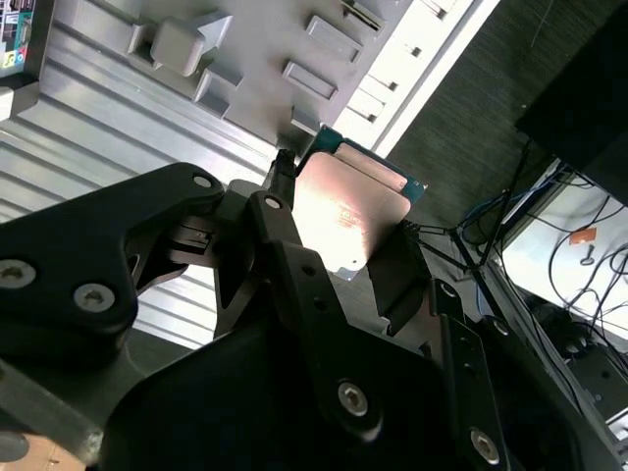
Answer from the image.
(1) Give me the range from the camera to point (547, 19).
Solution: approx. 1116 mm
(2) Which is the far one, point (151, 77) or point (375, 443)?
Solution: point (151, 77)
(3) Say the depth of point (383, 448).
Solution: approx. 61 mm
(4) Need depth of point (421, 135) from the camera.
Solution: approx. 1320 mm
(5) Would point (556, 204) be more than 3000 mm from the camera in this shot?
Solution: no
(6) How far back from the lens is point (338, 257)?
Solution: approx. 153 mm
